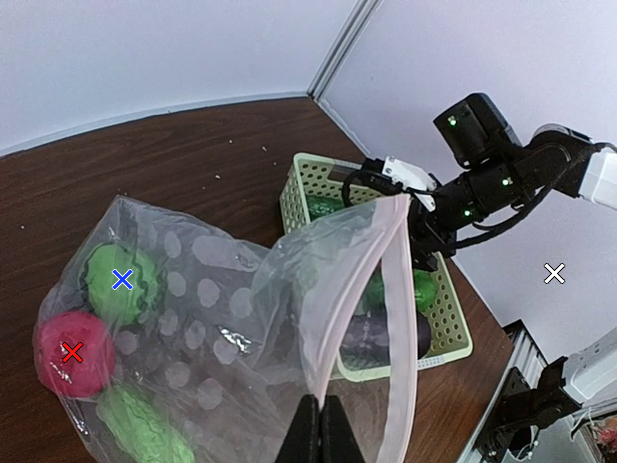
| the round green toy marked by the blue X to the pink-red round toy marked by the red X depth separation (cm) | 6.7 |
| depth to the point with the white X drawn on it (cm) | 50.6 |
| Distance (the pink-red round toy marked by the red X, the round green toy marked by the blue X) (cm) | 8.5 |
